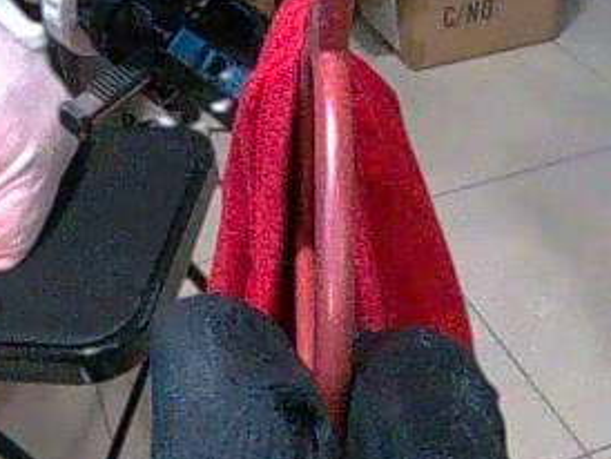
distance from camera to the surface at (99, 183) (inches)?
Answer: 38.8 in
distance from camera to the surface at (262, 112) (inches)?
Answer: 4.8 in
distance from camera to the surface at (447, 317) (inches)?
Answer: 5.4 in
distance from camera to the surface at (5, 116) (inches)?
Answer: 34.0 in
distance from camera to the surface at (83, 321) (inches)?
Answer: 33.0 in
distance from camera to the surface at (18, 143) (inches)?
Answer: 34.4 in
